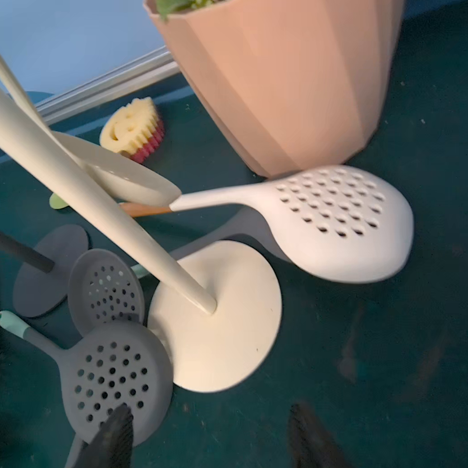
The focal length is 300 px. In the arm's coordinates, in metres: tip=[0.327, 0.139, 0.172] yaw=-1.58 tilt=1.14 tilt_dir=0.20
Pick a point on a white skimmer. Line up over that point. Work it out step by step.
White skimmer: at (338, 222)
Going straight down, the gripper lands at: (301, 462)
Error right in the image: about 0.062 m
Error up in the image: about 0.138 m
Image right, in the arm's axes = (cos(yaw), sin(yaw)) = (cos(-1.58), sin(-1.58)) = (-0.009, -1.000)
Image up, in the arm's axes = (-sin(yaw), cos(yaw)) = (1.000, -0.009)
Move = error right * image right + error up * image up = 0.062 * (-0.009, -1.000) + 0.138 * (1.000, -0.009) = (0.137, -0.063) m
Target = tip + move = (0.327, 0.139) + (0.137, -0.063) = (0.464, 0.076) m
Distance to move = sqrt(0.137^2 + (-0.063)^2) = 0.151 m
Lined up to begin with (within 0.02 m)? 0.151 >= 0.02, so no
